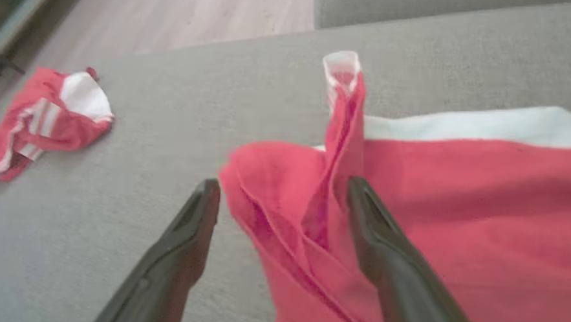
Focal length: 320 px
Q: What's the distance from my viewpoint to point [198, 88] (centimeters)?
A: Approx. 30.6cm
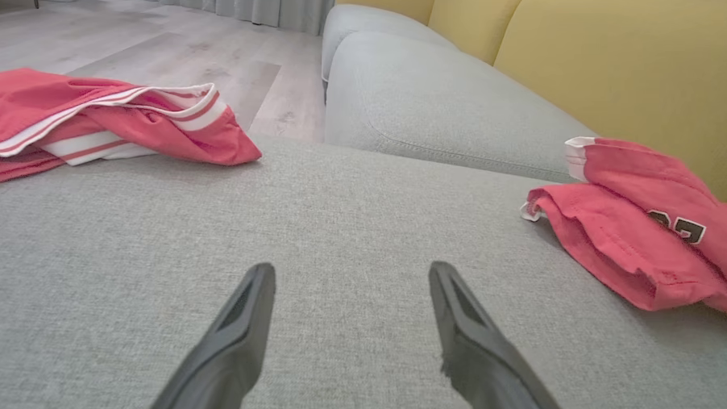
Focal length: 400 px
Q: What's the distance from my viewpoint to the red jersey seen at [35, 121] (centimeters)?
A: Approx. 25.5cm
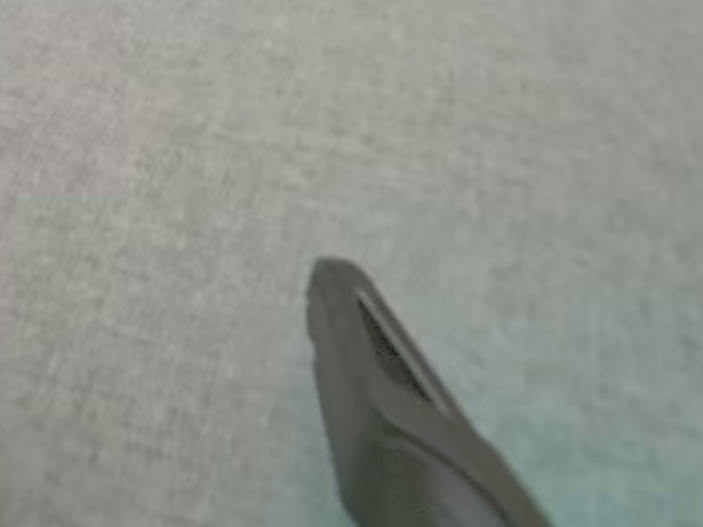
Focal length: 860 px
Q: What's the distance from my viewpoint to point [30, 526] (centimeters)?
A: Approx. 9.4cm
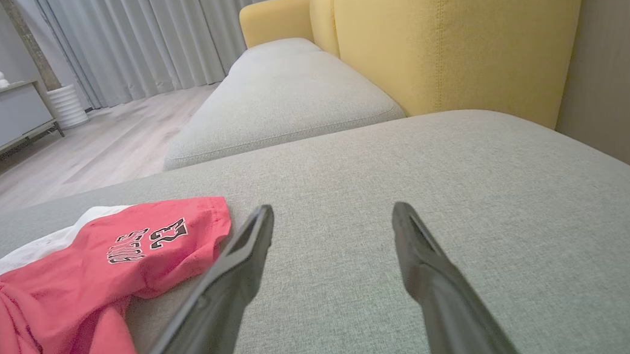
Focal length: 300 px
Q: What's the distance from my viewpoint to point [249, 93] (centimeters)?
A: Approx. 85.8cm
